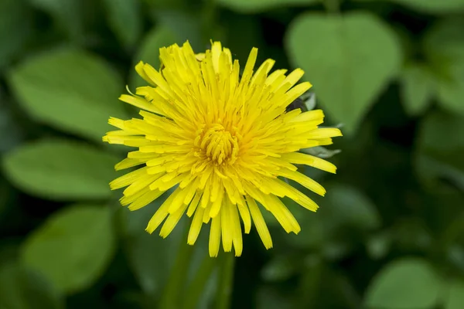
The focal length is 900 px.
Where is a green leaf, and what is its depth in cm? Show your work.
Position in the image: (344, 61)
Edge pixels: (308, 13), (373, 101)
Size in the image = √((373 - 308)² + (101 - 13)²) = 109 px
Physical size ≈ 2.3 cm
Distance from the camera = focal length × physical size / size in the image = 900 × 2.3 / 109 = 19.0 cm
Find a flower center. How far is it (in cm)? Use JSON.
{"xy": [217, 144], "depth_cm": 13.8}
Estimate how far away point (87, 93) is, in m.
0.203
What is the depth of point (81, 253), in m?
0.192
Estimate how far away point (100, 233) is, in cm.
19.2
